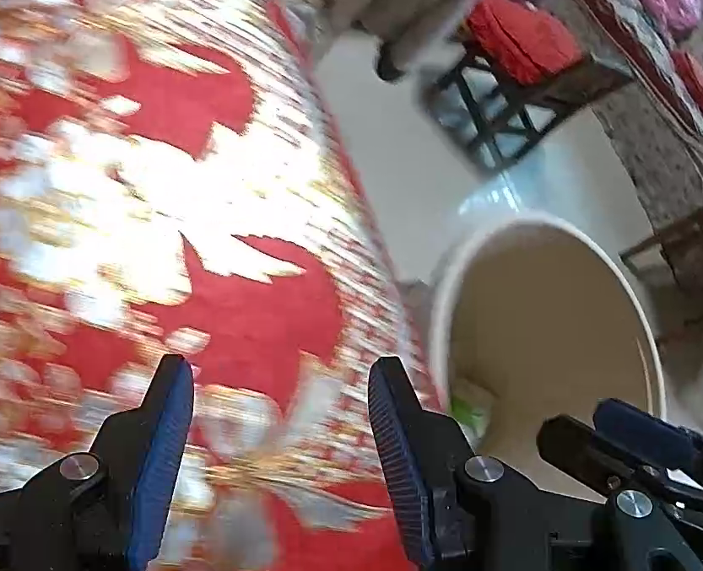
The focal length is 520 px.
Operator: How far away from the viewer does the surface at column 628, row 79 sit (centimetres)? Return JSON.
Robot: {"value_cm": 121.1}
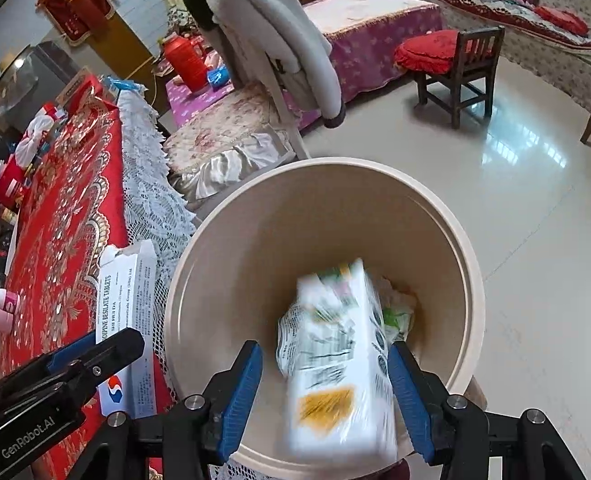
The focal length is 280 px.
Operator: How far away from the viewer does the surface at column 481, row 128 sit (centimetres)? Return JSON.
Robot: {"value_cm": 103.3}
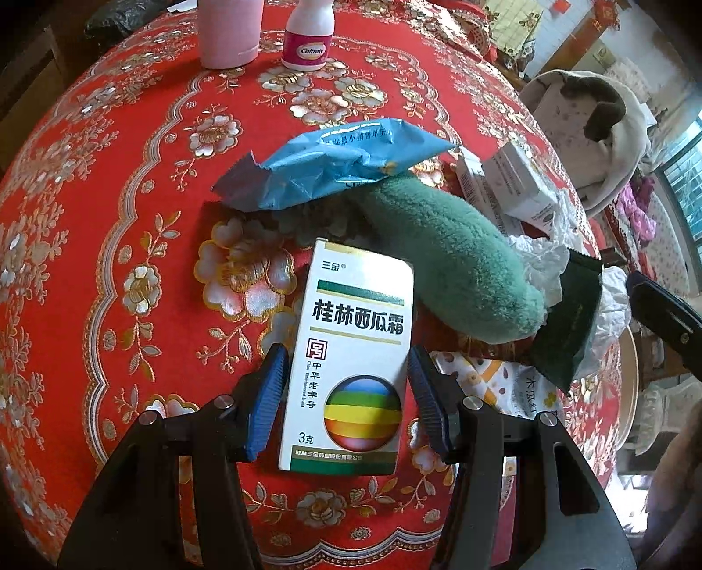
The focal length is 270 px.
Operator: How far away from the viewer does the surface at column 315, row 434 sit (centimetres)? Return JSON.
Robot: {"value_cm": 9.5}
